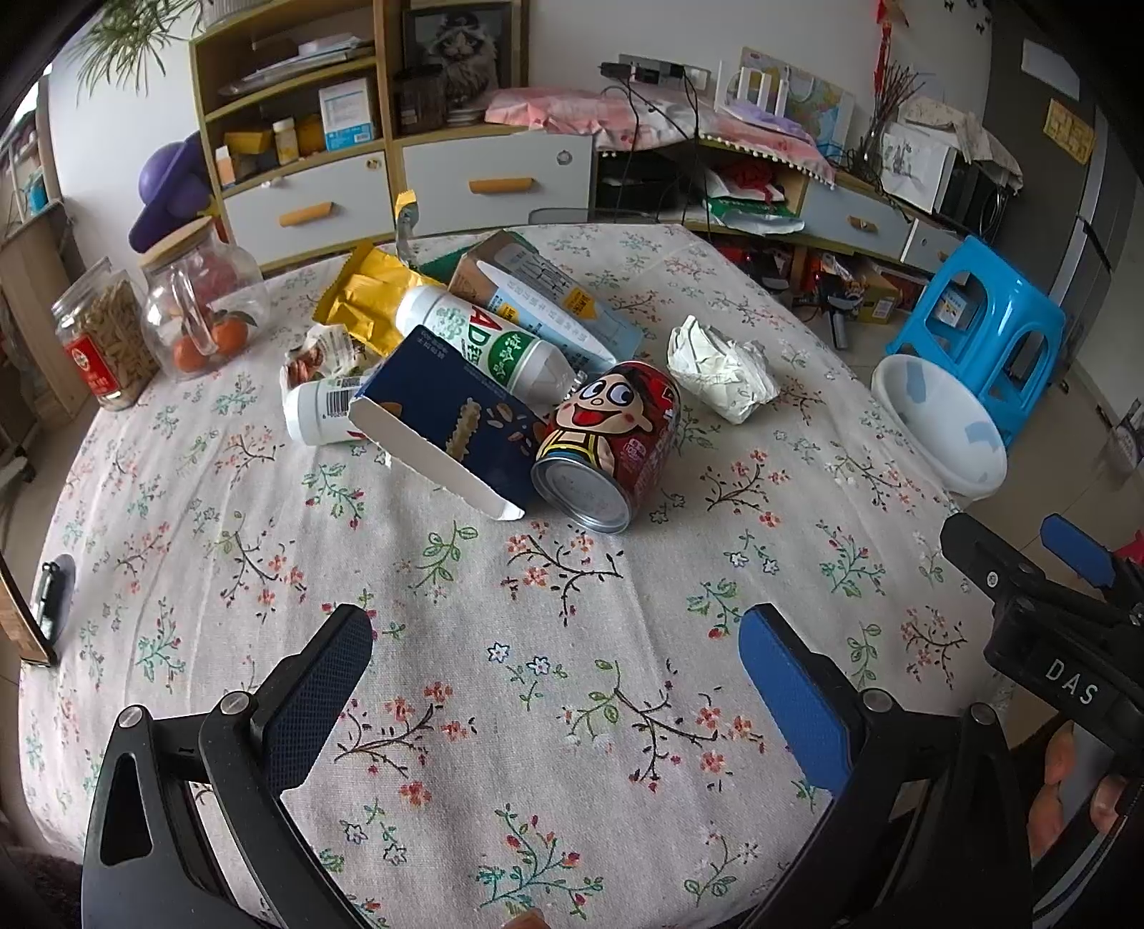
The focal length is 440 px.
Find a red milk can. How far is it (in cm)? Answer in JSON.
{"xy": [608, 444], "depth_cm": 18.9}
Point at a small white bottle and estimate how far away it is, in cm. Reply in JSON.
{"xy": [319, 411], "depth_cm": 21.4}
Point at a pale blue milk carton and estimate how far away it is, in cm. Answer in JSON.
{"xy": [544, 301], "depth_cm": 24.0}
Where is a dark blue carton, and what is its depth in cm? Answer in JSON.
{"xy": [451, 429], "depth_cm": 18.9}
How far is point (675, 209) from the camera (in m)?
0.845
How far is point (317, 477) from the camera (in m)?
0.226
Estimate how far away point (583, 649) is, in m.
0.179
